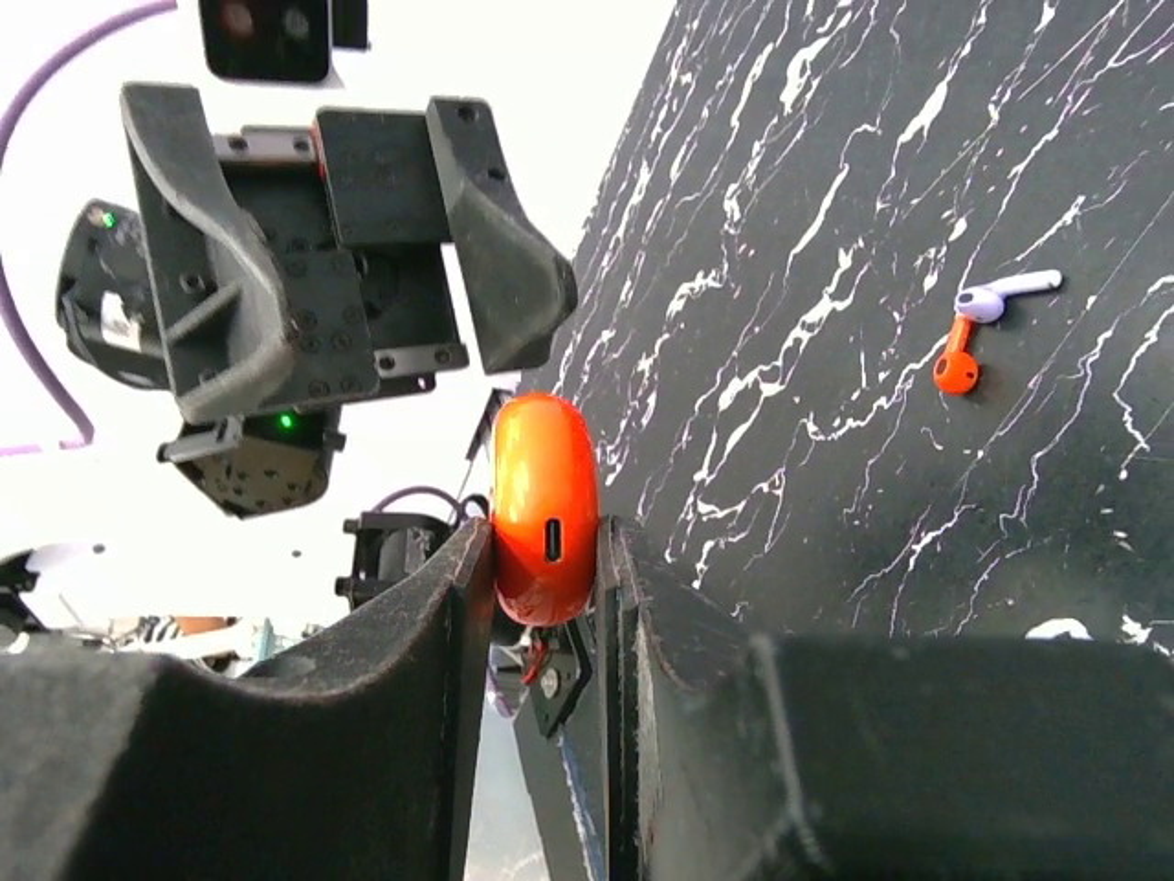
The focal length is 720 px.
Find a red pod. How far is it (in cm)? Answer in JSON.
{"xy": [543, 518], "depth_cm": 13.4}
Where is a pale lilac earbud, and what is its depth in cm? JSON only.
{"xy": [984, 301], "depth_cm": 25.3}
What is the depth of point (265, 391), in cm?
18.5
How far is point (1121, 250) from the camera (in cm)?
22.5
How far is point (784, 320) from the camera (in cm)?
37.3
